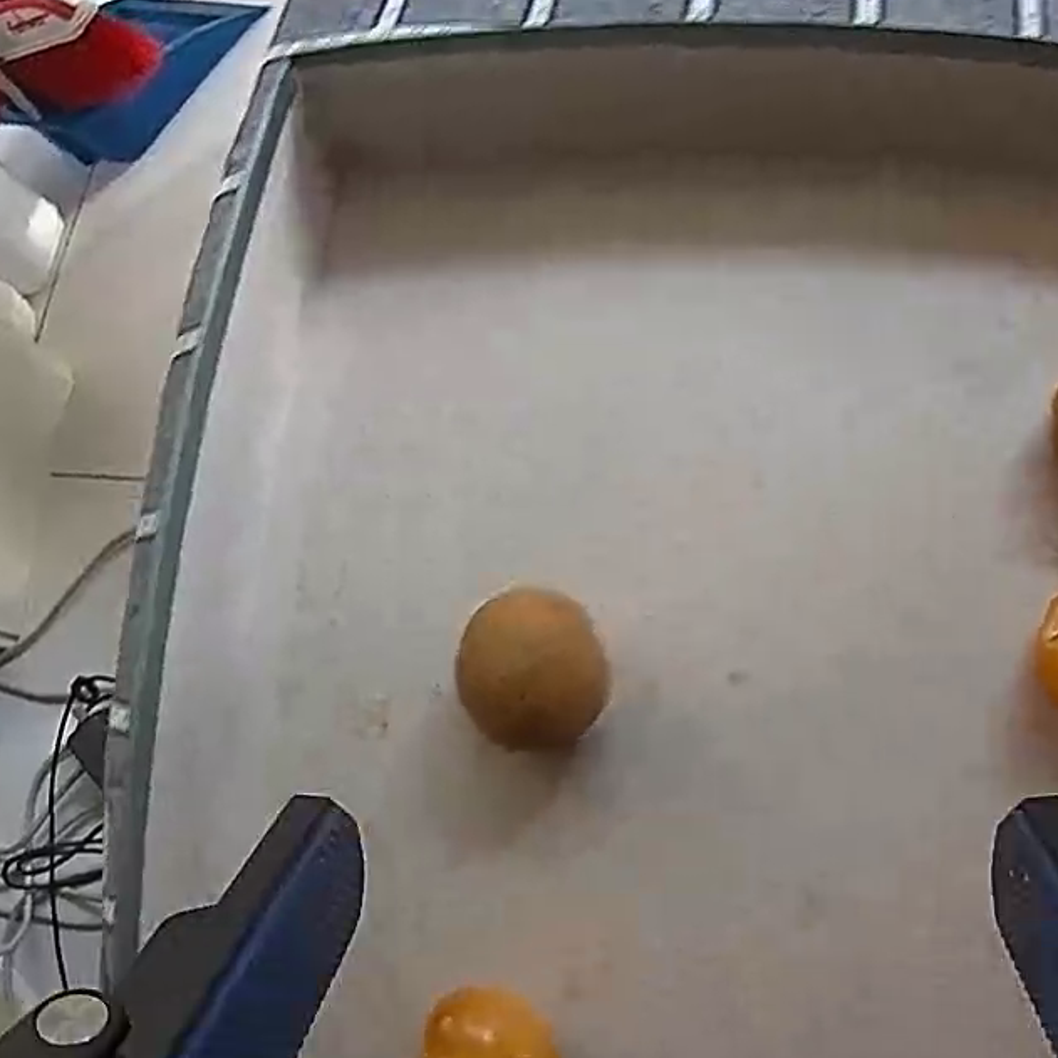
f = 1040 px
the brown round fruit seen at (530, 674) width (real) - 25 millimeters.
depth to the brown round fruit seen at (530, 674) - 161 millimeters.
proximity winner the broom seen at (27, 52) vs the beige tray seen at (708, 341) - The beige tray.
